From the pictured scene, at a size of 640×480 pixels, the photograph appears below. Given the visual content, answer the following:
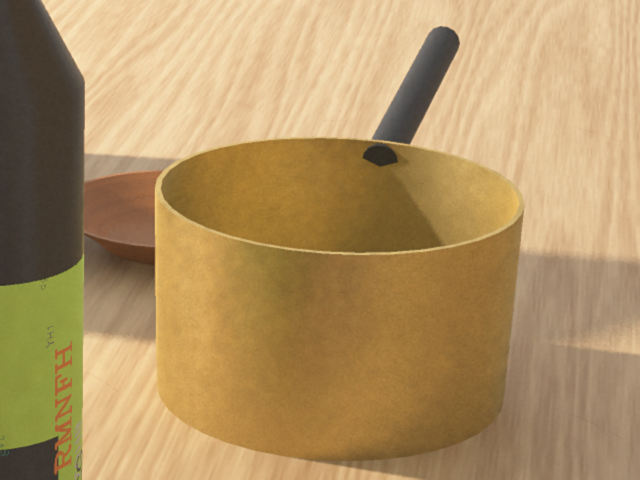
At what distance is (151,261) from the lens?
1397 millimetres

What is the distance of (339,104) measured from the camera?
69.56 inches

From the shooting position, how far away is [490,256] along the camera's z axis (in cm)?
114.2

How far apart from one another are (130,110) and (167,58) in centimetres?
16.1

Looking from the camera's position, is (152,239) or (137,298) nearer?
(137,298)

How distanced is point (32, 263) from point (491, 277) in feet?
0.991

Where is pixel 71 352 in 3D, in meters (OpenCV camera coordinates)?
(-0.109, 0.049, 0.967)

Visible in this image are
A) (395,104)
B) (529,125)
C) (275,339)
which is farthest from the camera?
(529,125)

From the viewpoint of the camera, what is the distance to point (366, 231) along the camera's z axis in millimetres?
1302

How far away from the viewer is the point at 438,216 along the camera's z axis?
50.36 inches

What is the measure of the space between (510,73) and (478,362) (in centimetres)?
75.0

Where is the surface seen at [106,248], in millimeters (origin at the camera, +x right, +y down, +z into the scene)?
(-137, 5, 1411)

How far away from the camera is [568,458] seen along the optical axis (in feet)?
3.799

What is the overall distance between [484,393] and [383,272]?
0.362 ft

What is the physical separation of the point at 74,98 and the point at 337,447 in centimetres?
29.1

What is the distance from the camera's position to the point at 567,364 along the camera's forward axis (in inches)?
50.33

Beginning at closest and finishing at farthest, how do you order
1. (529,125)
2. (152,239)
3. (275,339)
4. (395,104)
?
(275,339) < (395,104) < (152,239) < (529,125)

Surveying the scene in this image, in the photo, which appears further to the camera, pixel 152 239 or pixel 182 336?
pixel 152 239

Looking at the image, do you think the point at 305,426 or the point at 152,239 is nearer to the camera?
the point at 305,426

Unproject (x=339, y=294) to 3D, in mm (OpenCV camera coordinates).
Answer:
(10, 27, 1109)

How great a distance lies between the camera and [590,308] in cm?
136.5

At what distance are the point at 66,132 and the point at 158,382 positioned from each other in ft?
1.017

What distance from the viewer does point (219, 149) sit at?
125.9 centimetres
